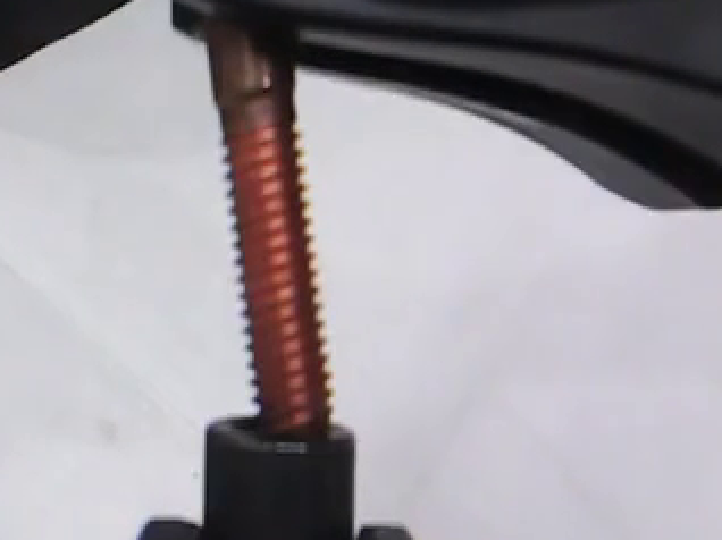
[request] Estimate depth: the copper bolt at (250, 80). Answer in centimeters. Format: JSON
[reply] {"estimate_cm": 10.4}
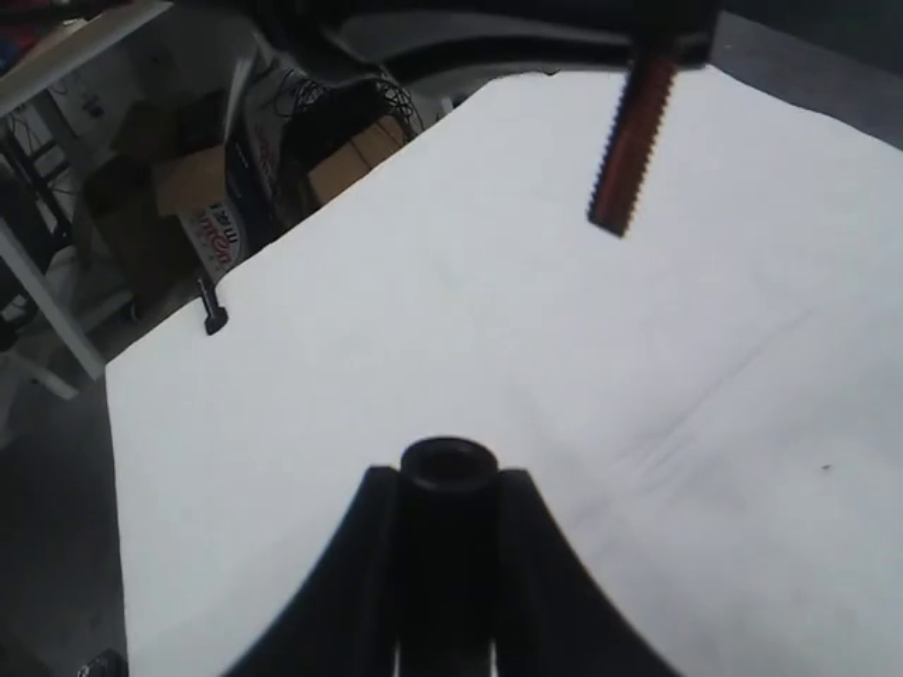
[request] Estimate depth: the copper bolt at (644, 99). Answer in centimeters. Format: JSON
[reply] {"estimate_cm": 11.0}
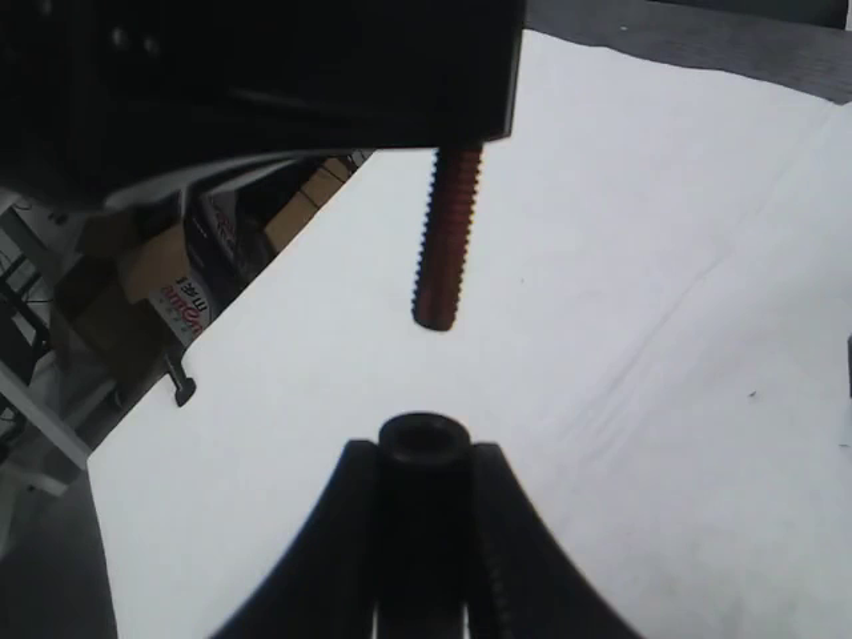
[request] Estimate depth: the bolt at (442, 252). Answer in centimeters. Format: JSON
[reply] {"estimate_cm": 11.7}
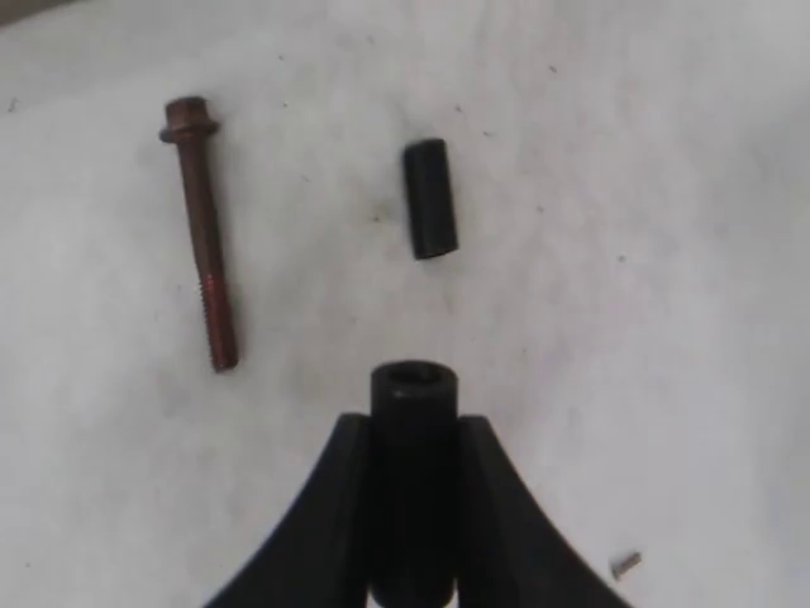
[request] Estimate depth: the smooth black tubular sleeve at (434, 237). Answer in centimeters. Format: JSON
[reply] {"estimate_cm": 23.0}
